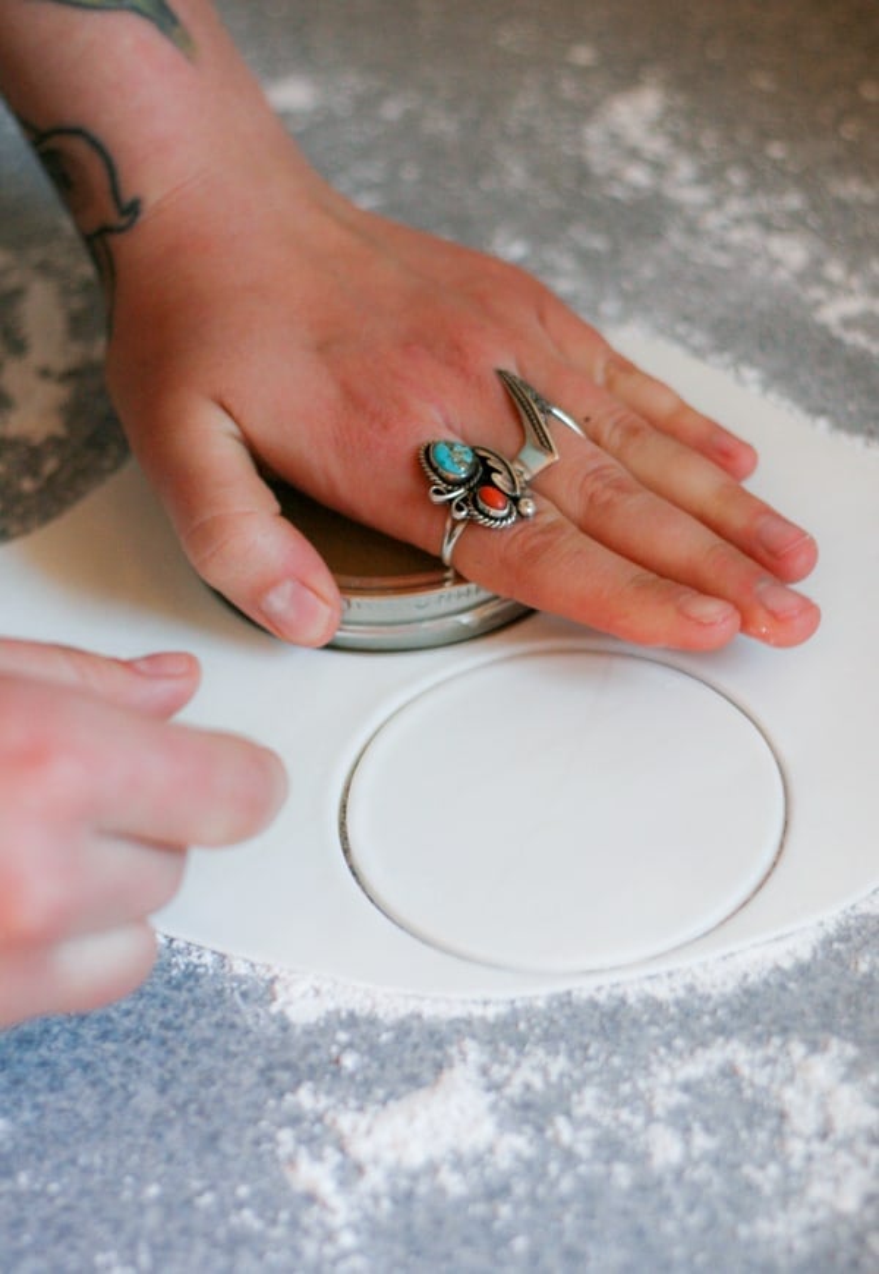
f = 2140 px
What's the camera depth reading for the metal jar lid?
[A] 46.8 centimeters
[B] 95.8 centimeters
[A] 46.8 centimeters
